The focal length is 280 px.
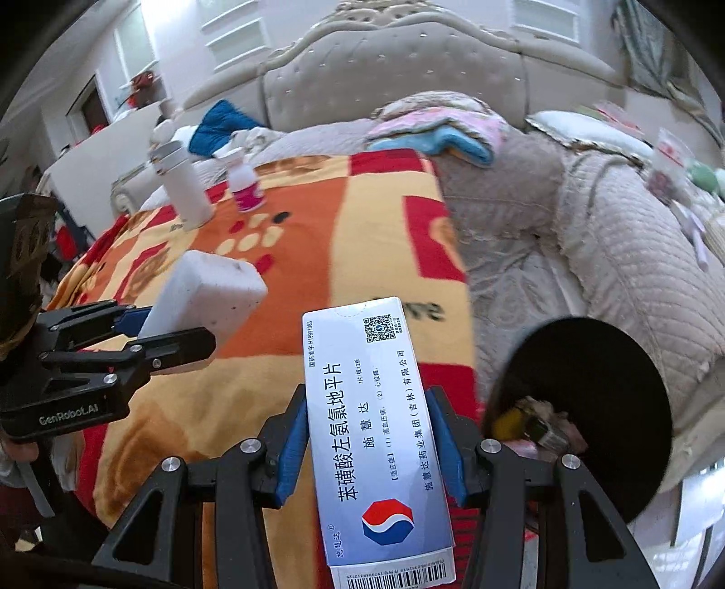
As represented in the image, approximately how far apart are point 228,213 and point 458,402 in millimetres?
453

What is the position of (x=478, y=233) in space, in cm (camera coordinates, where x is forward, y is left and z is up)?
(101.5, -45.4, 35.2)

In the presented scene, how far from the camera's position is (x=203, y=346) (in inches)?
5.29

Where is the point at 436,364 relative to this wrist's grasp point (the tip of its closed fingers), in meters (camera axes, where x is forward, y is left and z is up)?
(0.064, -0.050, 0.006)

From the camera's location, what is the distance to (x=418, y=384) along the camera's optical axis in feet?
0.347

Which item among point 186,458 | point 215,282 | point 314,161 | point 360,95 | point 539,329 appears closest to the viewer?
point 215,282

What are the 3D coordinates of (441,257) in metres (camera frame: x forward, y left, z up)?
(0.261, -0.075, 0.063)

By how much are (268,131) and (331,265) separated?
1.325 metres

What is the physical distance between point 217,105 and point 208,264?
196.6 centimetres

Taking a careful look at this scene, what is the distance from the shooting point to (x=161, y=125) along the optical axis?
1.269 m

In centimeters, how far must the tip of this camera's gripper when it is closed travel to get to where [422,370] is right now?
7.3

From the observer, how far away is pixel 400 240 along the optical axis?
0.280m

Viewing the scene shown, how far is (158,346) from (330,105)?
159.5 centimetres

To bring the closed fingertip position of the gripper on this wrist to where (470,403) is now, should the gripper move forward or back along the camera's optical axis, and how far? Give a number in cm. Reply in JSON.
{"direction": "forward", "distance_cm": 4.7}

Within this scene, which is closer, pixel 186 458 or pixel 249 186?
pixel 186 458

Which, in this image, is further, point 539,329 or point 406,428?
point 539,329

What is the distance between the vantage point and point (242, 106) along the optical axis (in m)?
1.262

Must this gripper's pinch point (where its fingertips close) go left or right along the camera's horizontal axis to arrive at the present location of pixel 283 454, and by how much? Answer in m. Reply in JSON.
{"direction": "left", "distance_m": 0.026}

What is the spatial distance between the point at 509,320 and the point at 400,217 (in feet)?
2.092

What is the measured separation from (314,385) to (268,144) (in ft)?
4.673

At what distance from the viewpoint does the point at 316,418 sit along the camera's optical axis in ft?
0.335

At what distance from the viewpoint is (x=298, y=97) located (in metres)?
1.162

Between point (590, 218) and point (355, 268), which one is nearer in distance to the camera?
point (355, 268)

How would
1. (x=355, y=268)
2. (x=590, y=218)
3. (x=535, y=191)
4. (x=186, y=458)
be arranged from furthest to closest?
(x=535, y=191) → (x=590, y=218) → (x=355, y=268) → (x=186, y=458)

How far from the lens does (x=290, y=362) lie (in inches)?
8.00

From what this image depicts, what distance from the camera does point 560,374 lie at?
0.849ft

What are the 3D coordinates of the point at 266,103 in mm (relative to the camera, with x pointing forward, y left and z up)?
(1247, 604, 1342)
